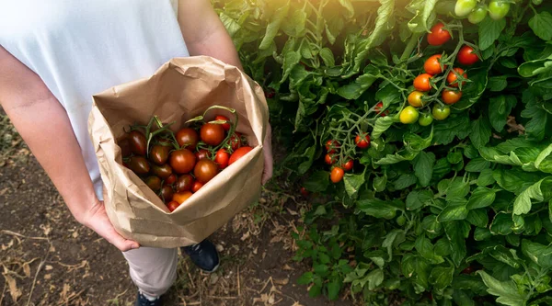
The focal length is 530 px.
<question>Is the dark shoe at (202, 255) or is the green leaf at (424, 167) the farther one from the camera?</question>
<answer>the dark shoe</answer>
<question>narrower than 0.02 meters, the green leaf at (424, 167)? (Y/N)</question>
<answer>N</answer>
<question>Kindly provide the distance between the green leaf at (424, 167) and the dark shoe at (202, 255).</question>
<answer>0.73 meters</answer>
